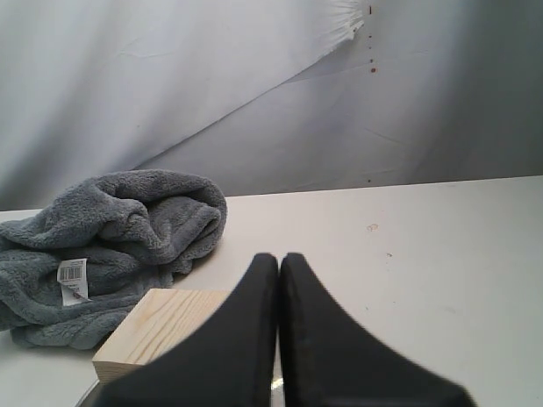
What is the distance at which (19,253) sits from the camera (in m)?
0.450

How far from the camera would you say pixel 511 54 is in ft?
2.652

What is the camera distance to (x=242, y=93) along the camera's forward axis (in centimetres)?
91.5

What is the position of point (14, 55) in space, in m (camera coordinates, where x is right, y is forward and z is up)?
(-0.548, 0.920, 0.315)

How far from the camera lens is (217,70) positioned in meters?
0.901

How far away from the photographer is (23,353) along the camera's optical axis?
0.440 meters

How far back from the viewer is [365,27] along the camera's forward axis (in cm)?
82.9

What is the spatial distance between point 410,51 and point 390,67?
4.6cm

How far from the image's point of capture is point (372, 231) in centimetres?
57.7

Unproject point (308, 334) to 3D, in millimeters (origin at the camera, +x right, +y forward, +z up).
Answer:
(6, 76, -23)

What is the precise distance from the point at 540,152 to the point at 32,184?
44.91 inches

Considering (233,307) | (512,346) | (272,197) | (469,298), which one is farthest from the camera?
(272,197)

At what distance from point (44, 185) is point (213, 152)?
434mm

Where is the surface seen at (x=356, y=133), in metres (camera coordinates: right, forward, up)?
(0.181, 0.913, 0.148)

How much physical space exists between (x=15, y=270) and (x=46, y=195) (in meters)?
0.742

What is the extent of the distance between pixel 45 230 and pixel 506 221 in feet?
1.796

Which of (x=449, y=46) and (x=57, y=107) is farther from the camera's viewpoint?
(x=57, y=107)

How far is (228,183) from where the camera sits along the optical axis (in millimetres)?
1015

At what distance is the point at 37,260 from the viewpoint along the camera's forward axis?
17.01 inches

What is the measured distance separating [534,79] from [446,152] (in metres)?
0.205

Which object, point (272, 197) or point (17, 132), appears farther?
point (17, 132)

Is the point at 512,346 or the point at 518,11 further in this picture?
the point at 518,11

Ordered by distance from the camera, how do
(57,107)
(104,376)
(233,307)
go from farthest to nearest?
(57,107), (104,376), (233,307)
